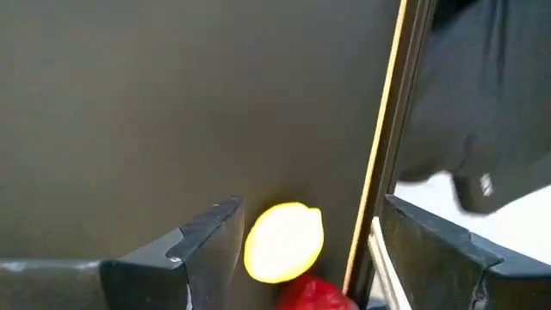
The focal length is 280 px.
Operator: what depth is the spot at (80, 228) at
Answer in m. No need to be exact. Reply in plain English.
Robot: The range from the camera to the spot at (80, 228) is 0.19 m.
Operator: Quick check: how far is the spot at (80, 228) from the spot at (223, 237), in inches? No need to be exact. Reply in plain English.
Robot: The Euclidean distance from the spot at (80, 228) to the spot at (223, 237) measures 7 in.
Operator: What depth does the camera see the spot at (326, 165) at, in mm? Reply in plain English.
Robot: The z-distance from the camera to the spot at (326, 165) is 252 mm.
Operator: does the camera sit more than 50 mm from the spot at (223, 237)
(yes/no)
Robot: yes
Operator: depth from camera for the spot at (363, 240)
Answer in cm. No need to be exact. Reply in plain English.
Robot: In this image, the depth of the spot at (363, 240) is roughly 29 cm.
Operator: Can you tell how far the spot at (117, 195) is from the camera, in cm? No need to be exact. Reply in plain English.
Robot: The distance between the lens and the spot at (117, 195) is 20 cm.
